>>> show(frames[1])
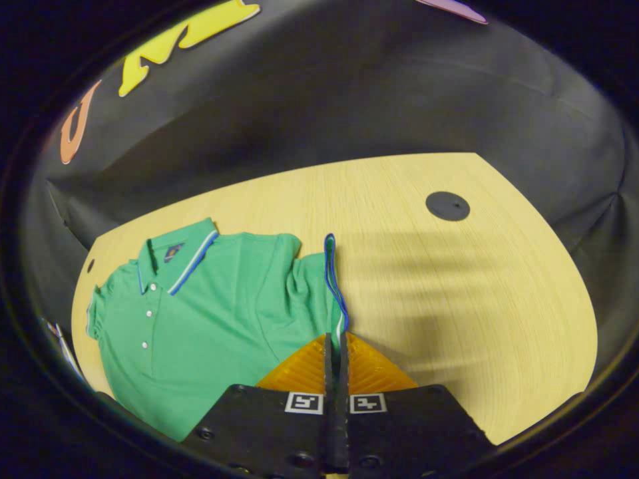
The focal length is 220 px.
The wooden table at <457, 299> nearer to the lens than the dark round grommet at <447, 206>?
yes
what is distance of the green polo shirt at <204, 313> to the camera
17.7cm
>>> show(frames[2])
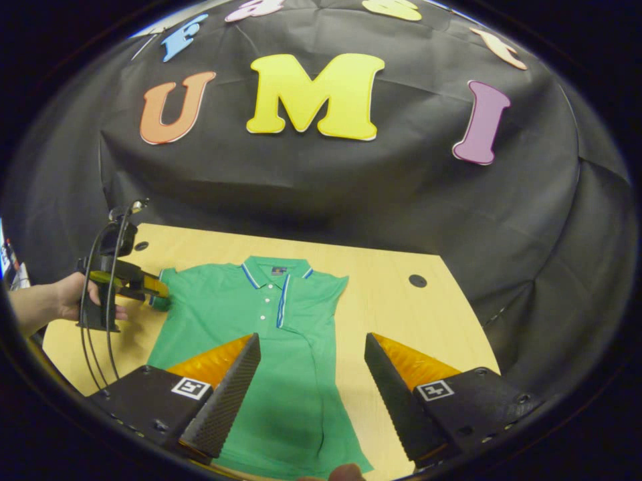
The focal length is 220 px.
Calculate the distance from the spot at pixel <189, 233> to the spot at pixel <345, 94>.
66.5cm
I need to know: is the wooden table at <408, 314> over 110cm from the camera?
no
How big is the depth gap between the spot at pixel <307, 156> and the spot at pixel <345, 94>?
12.1cm
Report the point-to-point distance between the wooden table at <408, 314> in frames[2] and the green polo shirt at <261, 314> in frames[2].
32.2cm
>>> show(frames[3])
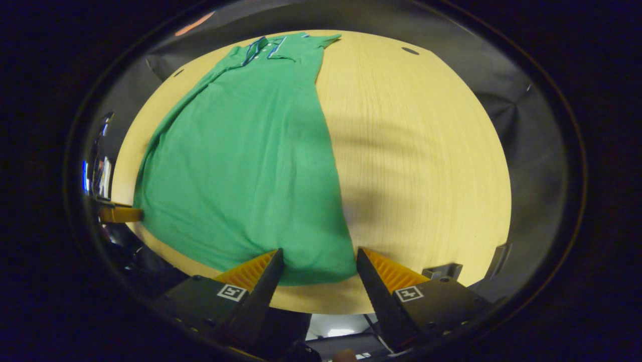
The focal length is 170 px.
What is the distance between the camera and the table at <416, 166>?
15.0cm
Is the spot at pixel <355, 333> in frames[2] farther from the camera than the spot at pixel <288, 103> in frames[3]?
yes
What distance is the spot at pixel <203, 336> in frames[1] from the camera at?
15.8cm
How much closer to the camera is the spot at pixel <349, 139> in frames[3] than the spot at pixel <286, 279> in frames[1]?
3.8cm
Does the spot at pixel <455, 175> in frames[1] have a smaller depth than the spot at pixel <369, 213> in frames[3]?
no
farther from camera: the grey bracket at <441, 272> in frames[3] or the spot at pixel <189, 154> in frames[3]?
the spot at pixel <189, 154> in frames[3]
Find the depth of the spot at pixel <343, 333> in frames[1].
13.0cm
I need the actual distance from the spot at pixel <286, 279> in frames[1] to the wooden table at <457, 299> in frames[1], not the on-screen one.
15.5cm
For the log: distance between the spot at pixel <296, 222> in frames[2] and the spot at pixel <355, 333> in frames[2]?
41.7cm
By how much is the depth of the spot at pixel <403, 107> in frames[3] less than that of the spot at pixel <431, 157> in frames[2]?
30.0cm
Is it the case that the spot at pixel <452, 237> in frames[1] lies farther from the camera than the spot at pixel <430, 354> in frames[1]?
yes
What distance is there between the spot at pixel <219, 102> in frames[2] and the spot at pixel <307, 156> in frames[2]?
32.7cm
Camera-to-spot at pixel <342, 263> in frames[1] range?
19.5cm
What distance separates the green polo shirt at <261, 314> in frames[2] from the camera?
39.0cm
